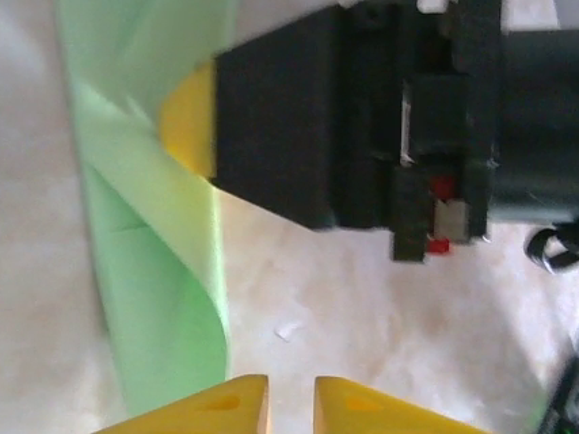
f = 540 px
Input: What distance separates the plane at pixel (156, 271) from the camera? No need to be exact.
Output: about 0.18 m
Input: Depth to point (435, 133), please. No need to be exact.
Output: about 0.12 m
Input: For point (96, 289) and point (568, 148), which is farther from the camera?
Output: point (96, 289)
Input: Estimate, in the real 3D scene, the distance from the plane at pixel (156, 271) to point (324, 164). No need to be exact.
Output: about 0.07 m
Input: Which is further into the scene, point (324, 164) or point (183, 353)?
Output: point (183, 353)
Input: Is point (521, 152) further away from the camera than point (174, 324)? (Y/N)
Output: N
